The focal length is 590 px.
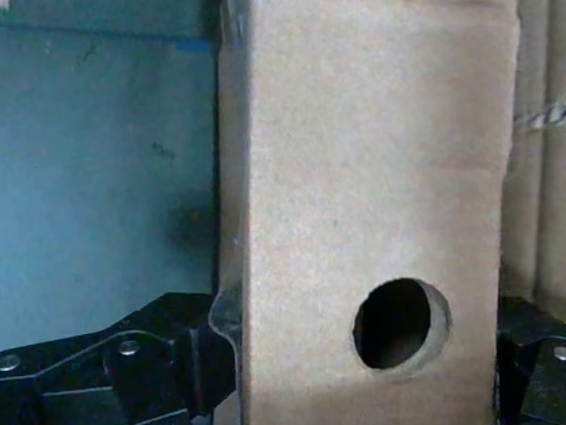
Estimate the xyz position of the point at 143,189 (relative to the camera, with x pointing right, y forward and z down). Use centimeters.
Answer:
(-5.3, 22.7, -0.8)

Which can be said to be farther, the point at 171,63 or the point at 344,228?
the point at 171,63

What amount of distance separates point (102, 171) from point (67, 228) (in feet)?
0.082

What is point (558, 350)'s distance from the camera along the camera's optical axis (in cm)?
11.1

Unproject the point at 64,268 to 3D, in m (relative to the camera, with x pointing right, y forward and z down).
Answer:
(-0.082, 0.224, 0.021)

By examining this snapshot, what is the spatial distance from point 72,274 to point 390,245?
0.150 m

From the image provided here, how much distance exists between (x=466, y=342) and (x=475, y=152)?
3.8cm

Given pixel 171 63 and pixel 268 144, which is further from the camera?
pixel 171 63

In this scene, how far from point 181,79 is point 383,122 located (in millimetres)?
128

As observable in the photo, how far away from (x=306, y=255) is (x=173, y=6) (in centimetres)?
14.2

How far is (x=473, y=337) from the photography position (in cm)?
11.8

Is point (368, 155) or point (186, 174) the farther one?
point (186, 174)

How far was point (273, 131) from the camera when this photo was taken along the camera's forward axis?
11.0 cm

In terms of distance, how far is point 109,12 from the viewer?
214 millimetres

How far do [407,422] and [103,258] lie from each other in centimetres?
14.7

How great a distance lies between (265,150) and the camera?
0.360ft

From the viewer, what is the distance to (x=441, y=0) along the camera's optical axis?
0.381ft

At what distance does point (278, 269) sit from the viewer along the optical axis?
110 millimetres

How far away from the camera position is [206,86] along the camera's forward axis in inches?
8.91

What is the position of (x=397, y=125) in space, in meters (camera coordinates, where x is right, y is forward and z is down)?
(0.022, 0.115, -0.017)

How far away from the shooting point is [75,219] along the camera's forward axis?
223mm
